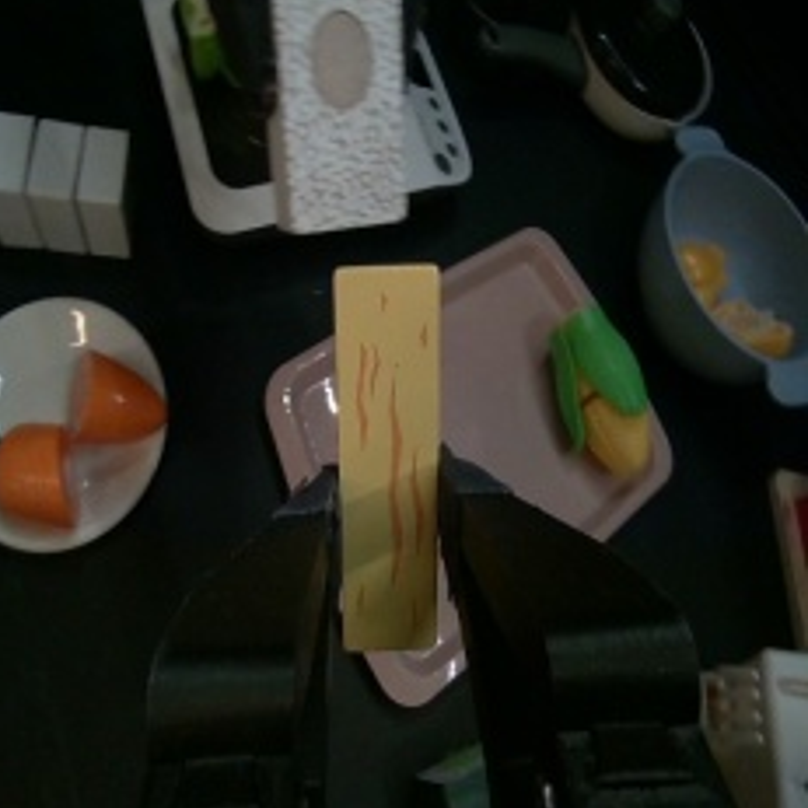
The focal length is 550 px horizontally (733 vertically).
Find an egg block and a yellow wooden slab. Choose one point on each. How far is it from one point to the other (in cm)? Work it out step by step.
Egg block: at (341, 113), depth ≈ 16.7 cm
Yellow wooden slab: at (386, 449), depth ≈ 12.8 cm
Gap across the image ≈ 7.6 cm
Depth gap = 16.7 - 12.8 = 3.9 cm
Distance = √(gap across the image² + depth gap²) = √(7.6² + 3.9²) = 8.5 cm
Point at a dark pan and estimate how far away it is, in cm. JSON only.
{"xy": [631, 50], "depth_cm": 44.6}
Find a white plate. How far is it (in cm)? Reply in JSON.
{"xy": [5, 376], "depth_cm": 28.5}
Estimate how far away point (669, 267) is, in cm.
36.5
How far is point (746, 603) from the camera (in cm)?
35.1
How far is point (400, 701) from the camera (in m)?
0.279
